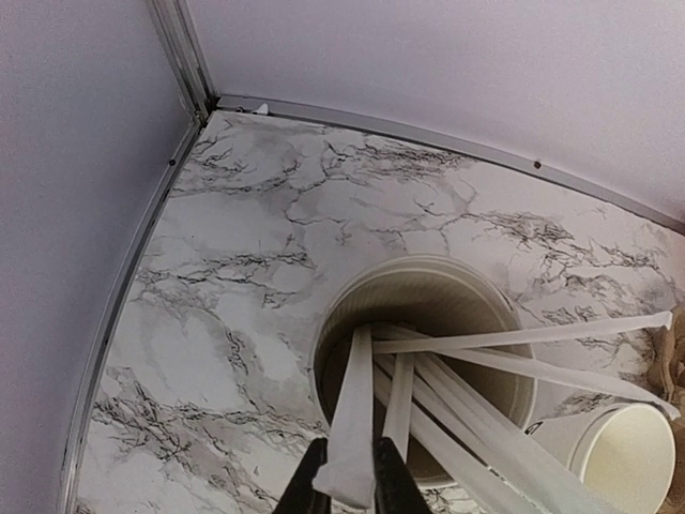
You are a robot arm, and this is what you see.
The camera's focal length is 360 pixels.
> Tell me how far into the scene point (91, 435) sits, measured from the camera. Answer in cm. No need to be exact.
26 cm.
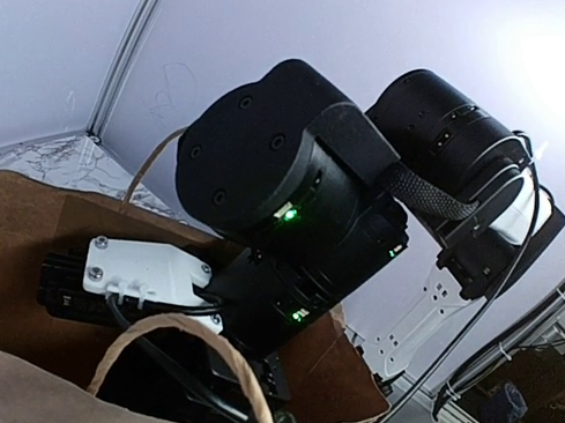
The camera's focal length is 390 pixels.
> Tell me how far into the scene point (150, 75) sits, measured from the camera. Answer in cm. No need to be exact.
79 cm.
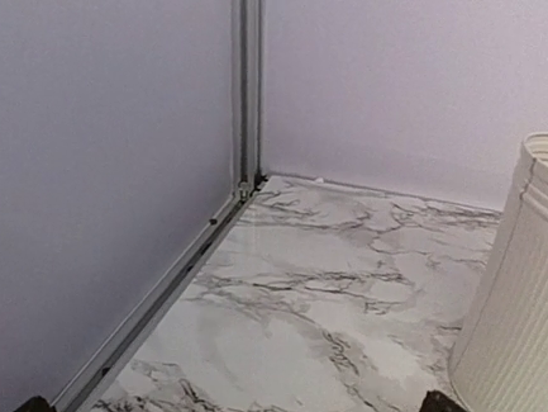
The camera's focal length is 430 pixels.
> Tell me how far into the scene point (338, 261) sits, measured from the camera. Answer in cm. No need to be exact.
37 cm.
